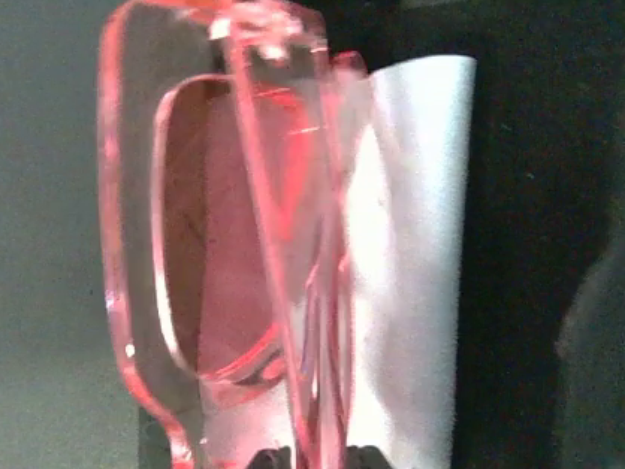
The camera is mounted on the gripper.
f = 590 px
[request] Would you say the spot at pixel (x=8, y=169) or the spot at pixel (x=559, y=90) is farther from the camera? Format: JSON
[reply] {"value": "spot at pixel (x=8, y=169)"}
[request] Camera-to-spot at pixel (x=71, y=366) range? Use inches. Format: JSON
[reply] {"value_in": 6}
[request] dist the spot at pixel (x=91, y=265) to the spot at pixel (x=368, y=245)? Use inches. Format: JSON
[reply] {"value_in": 3}
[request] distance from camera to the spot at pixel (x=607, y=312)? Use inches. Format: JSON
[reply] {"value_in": 4}
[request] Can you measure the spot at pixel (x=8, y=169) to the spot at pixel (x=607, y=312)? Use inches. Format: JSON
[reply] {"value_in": 6}
